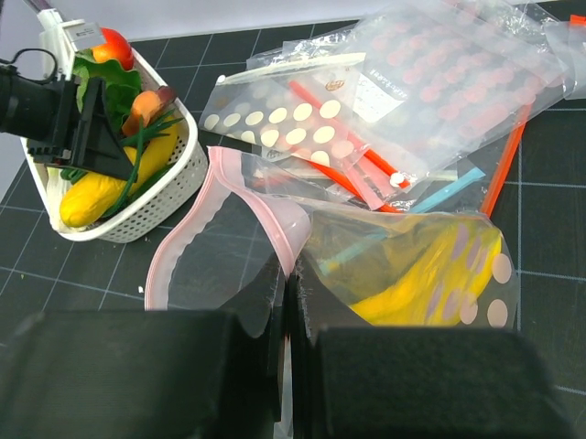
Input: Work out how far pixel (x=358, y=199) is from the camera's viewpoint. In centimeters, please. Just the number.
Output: 45.4
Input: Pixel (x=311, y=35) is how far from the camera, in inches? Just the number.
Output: 24.1
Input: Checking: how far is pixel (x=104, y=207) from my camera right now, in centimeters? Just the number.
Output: 41.6
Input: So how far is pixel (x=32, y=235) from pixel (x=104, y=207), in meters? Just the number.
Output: 0.297
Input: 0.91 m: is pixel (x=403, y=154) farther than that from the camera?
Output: no
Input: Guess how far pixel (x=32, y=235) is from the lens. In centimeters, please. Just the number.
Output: 60.5
